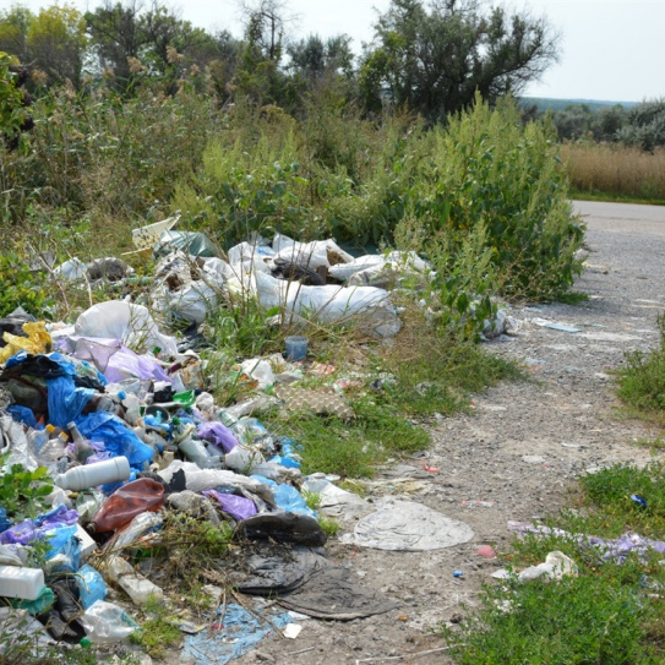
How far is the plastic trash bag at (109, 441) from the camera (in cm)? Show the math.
Edges: (82, 415), (145, 469)
Real size ≈ 37.3 cm
Apparent size = √((145 - 82)² + (469 - 415)²) = 83 px
Focal length ≈ 940 px
Distance = focal length · real size / apparent size = 940 · 37.3 / 83 = 422.4 cm
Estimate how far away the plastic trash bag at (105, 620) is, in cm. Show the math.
Edges: (92, 604), (123, 640)
Real size ≈ 15.1 cm
Apparent size = √((123 - 92)² + (640 - 604)²) = 48 px
Distance = focal length · real size / apparent size = 940 · 15.1 / 48 = 295.7 cm
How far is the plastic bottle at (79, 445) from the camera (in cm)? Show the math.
Edges: (67, 424), (92, 455)
Real size ≈ 17.4 cm
Apparent size = √((92 - 67)² + (455 - 424)²) = 40 px
Distance = focal length · real size / apparent size = 940 · 17.4 / 40 = 408.9 cm
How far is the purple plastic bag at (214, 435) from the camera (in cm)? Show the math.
Edges: (200, 423), (235, 446)
Real size ≈ 20.0 cm
Apparent size = √((235 - 200)² + (446 - 423)²) = 42 px
Distance = focal length · real size / apparent size = 940 · 20.0 / 42 = 447.6 cm
